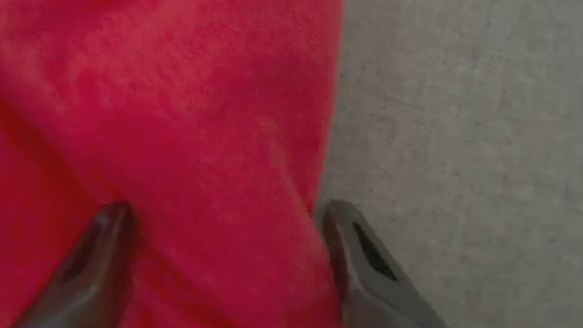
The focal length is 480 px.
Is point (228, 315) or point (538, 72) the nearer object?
point (228, 315)

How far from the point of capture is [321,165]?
0.353 ft

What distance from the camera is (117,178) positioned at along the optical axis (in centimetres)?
9.7

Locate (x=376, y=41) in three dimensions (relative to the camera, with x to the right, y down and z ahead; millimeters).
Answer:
(20, -29, 117)

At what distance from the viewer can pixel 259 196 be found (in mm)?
93

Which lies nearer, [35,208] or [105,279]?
[105,279]

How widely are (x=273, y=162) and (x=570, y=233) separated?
0.239ft

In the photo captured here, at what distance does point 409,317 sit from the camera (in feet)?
0.240

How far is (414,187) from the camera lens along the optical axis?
0.112 metres

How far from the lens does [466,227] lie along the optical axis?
113 millimetres

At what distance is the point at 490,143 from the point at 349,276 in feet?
0.185

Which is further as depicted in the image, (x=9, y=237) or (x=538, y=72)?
(x=538, y=72)

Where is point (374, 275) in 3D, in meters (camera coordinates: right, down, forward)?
(0.013, 0.018, 0.081)

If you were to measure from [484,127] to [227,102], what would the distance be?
6.3 cm

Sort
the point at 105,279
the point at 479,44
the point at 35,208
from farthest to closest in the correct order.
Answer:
the point at 479,44 → the point at 35,208 → the point at 105,279

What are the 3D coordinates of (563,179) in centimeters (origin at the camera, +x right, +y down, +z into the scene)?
(6.4, 0.4, 11.9)

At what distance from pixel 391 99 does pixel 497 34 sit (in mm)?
33

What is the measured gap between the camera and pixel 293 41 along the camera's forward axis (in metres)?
0.096

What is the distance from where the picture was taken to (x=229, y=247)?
0.307 feet

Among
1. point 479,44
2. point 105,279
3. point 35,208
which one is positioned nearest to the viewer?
point 105,279

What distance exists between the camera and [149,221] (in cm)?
9.9
